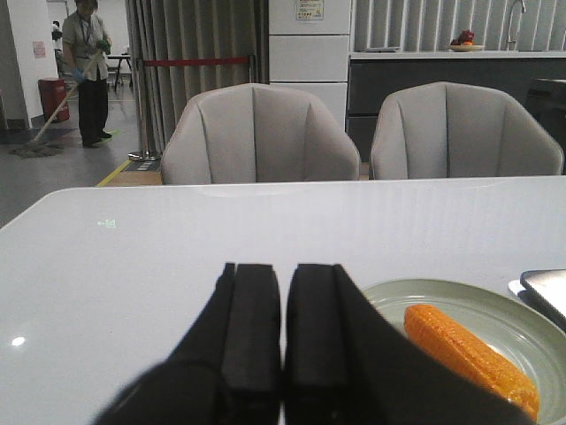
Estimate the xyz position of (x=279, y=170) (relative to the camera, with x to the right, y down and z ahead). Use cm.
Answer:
(-1.0, -6.0, 115.7)

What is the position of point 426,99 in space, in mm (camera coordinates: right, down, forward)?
(396, -258, 1206)

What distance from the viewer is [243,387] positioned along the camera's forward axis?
0.071m

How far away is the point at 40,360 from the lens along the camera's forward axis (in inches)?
15.52

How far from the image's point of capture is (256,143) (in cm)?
116.7

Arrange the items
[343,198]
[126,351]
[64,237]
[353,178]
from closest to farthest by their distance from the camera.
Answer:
[126,351] < [64,237] < [343,198] < [353,178]

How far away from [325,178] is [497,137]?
0.479 m

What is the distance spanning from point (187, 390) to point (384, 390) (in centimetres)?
2.9

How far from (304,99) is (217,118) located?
0.779 feet

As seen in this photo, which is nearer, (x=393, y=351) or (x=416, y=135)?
(x=393, y=351)

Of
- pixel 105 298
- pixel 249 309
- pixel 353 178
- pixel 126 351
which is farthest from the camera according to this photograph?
pixel 353 178

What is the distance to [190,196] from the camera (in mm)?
810

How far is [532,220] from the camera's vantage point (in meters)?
0.695

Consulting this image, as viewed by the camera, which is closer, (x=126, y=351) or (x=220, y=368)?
(x=220, y=368)

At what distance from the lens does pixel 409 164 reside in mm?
1177

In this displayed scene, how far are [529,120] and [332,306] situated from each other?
122.5 cm

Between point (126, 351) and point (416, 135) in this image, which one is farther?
point (416, 135)

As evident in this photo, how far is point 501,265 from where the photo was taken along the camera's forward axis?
1.817 ft

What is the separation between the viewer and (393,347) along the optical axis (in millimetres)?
74

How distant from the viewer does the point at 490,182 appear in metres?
0.876

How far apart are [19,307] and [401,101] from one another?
3.318 feet

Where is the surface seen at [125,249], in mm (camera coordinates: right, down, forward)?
(-221, 78, 607)

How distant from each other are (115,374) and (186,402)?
1.202 ft
